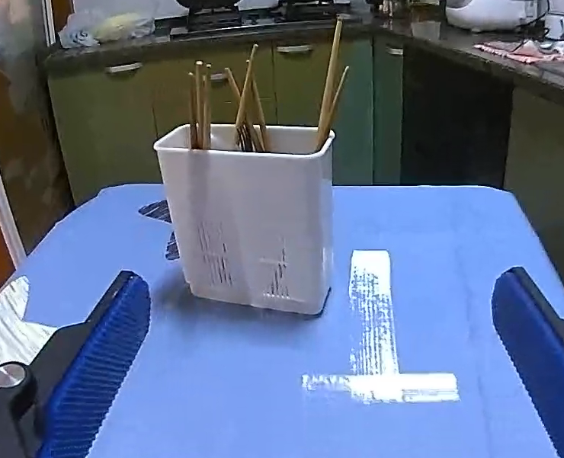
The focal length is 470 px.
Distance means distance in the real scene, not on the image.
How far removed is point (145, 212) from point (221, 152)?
0.981ft

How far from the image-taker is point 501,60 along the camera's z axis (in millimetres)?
963

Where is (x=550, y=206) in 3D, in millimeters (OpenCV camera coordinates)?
(571, -32, 887)

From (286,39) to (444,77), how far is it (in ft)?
2.20

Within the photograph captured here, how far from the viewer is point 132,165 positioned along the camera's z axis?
5.852ft

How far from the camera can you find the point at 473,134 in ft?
3.75

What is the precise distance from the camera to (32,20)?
144.6 cm

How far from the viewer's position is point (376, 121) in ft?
6.07

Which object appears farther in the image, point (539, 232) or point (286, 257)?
point (539, 232)

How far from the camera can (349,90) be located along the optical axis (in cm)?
178.5

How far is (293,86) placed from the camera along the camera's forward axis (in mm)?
1735

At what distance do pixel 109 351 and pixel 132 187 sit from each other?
2.060 feet

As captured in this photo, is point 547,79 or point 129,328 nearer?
point 129,328

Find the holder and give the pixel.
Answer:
(254, 219)

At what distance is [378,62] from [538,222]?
3.279 ft

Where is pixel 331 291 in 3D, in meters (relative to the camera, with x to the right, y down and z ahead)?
(0.047, 0.061, 0.450)

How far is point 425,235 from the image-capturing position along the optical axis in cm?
51.8

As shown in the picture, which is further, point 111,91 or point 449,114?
point 111,91
